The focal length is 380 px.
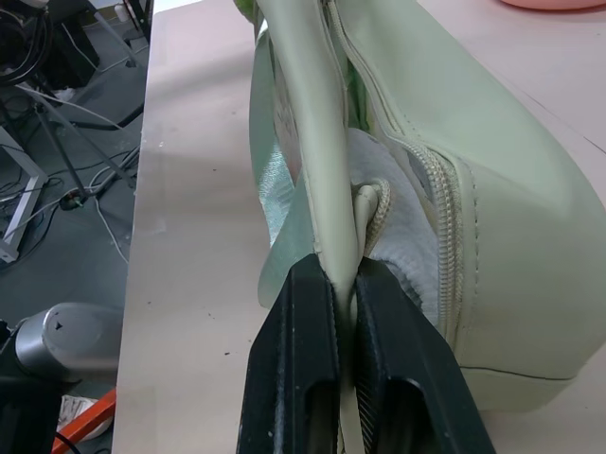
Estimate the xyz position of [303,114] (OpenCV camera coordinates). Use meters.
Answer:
(0.001, -0.027, 0.090)

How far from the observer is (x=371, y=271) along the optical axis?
7.7cm

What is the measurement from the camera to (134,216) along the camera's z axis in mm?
328

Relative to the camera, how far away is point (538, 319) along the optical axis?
3.54 inches

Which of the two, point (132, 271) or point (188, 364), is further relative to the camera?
point (132, 271)

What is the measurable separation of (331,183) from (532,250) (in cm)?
4.6

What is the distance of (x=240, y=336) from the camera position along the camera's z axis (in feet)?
0.78

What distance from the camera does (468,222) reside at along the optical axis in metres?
0.08

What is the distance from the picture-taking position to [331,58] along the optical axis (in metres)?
0.10

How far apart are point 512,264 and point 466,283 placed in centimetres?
1.0

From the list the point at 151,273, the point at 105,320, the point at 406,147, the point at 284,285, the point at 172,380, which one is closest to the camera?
the point at 284,285

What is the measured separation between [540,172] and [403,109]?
0.04m

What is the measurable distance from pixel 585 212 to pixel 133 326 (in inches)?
10.12

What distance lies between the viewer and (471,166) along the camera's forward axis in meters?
0.08

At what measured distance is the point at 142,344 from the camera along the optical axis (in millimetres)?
246

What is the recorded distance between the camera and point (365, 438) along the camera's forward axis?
6.8 cm

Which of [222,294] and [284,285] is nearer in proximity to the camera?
[284,285]

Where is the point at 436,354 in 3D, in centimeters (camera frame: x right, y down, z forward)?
(2.3, 2.1, 6.3)

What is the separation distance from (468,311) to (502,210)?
0.02 m

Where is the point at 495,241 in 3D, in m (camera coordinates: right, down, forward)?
(0.041, 0.003, 0.079)

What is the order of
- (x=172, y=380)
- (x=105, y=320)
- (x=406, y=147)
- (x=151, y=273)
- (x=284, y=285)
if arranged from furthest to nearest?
1. (x=105, y=320)
2. (x=151, y=273)
3. (x=172, y=380)
4. (x=406, y=147)
5. (x=284, y=285)

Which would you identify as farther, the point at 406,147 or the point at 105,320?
the point at 105,320
